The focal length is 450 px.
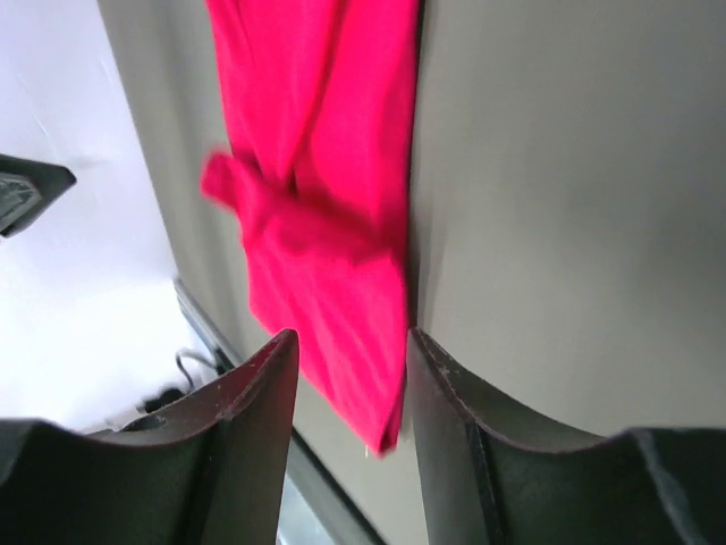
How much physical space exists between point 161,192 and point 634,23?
26.54 inches

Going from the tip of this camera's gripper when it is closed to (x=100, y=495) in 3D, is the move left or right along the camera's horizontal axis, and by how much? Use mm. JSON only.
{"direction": "left", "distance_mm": 20}

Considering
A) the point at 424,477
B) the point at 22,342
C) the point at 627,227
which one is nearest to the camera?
the point at 424,477

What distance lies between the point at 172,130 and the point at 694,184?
0.508 m

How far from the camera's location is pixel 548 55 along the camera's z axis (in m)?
0.142

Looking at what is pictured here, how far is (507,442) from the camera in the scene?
6.0 centimetres

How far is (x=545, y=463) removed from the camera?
0.045 meters

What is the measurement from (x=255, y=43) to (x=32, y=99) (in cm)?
54.5

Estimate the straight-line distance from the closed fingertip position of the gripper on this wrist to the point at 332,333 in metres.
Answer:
0.163

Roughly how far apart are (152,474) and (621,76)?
14.9 centimetres

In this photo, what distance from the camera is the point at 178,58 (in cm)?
40.6

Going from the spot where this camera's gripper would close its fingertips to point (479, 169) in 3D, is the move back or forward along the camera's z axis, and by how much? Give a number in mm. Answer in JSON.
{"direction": "forward", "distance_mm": 33}

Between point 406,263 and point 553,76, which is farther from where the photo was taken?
point 406,263

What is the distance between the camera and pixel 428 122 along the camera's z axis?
194 mm

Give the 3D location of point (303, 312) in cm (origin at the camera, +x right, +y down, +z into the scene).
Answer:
(-4.6, 2.8, 34.7)

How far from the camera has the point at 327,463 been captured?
51.2 centimetres

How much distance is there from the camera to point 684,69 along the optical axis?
11.6cm

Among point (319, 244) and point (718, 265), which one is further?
point (319, 244)

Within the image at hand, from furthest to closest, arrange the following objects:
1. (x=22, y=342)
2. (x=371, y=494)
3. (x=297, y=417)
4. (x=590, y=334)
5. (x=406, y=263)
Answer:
(x=22, y=342), (x=297, y=417), (x=371, y=494), (x=406, y=263), (x=590, y=334)

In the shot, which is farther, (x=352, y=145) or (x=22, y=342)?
(x=22, y=342)

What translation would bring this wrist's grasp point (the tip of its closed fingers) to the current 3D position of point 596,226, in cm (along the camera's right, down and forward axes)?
(8.3, -3.7, 0.2)

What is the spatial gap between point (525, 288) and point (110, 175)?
2.404 ft

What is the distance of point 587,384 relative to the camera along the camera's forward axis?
0.585 feet

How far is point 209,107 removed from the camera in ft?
1.273

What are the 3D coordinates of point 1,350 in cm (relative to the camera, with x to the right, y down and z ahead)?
(-61.5, 12.6, 74.8)

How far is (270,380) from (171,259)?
0.828 metres

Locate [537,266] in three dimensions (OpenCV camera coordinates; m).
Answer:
(0.069, -0.004, 0.176)
